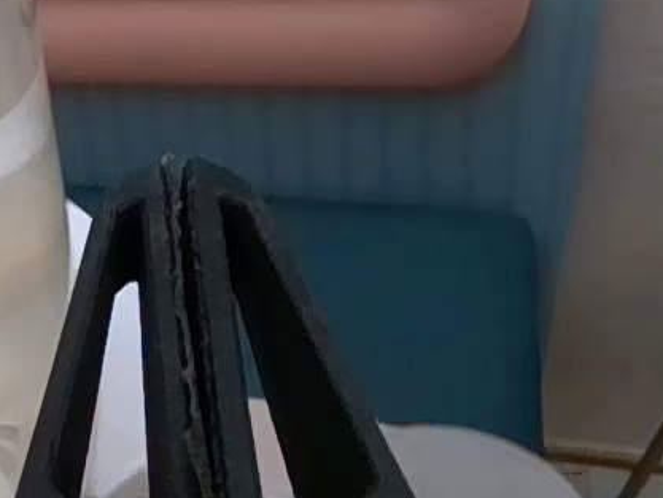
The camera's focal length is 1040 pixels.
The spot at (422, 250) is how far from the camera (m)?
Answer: 1.116
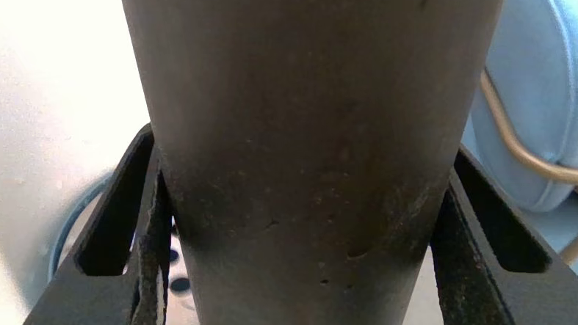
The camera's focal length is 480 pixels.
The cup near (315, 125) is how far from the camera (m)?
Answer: 0.083
